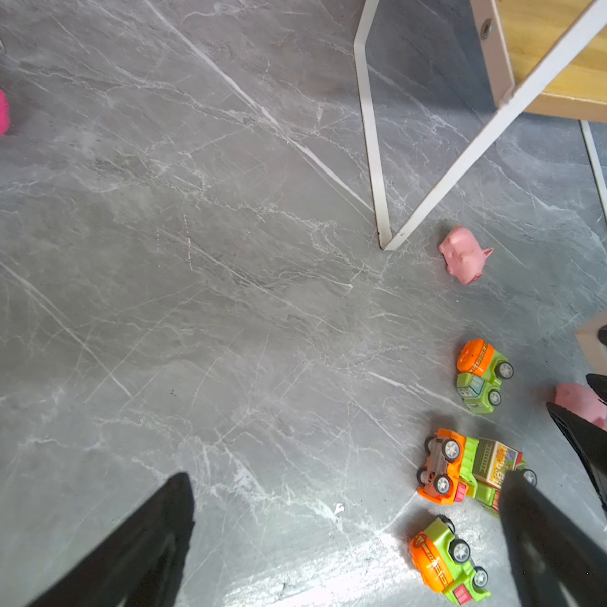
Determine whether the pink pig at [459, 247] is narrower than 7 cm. Yes
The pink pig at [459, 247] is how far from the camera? 28.9 cm
